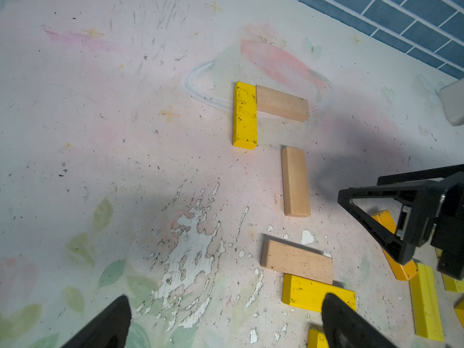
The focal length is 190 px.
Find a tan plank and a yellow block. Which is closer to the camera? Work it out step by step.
Tan plank: pixel (277, 103), depth ≈ 28.6 cm
Yellow block: pixel (244, 123), depth ≈ 25.7 cm
Depths: 25.7 < 28.6
Closer: yellow block
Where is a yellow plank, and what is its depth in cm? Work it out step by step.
Location: (428, 328)
Opposite edges: (412, 305), (437, 301)
Span in pixels = √((437 − 412)² + (305 − 301)²) = 25 px
Actual span ≈ 3.6 cm
Distance from the camera = focal length × actual span / span in pixels = 190 × 3.6 / 25 = 27.4 cm
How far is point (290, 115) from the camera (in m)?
0.30
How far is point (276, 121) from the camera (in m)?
0.29
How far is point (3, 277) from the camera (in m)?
0.16
